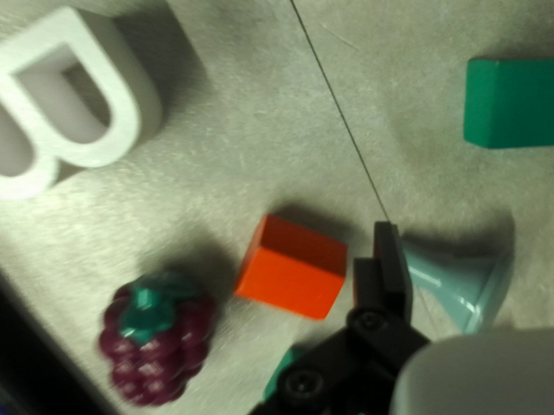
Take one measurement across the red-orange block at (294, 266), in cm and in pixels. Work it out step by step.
Physical size ≈ 3.7 cm
Edge pixels: (279, 307), (309, 229)
Size in pixels = √((309 − 279)² + (307 − 229)²) = 84 px
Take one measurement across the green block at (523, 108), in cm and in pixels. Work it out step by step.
Physical size ≈ 3.6 cm
Edge pixels: (523, 59), (524, 146)
Size in pixels = √((524 − 523)² + (146 − 59)²) = 87 px
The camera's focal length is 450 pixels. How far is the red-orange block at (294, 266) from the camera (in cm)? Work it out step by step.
Depth = focal length × physical size / size in pixels = 450 × 3.7 / 84 = 19.8 cm
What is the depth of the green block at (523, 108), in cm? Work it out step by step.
Depth = focal length × physical size / size in pixels = 450 × 3.6 / 87 = 18.6 cm
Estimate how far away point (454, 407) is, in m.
0.070
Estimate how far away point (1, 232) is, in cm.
20.0
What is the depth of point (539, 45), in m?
0.209
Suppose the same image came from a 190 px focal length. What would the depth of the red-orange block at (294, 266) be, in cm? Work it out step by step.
Depth = focal length × physical size / size in pixels = 190 × 3.7 / 84 = 8.4 cm
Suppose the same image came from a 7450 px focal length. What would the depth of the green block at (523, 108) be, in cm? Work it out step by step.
Depth = focal length × physical size / size in pixels = 7450 × 3.6 / 87 = 308.3 cm
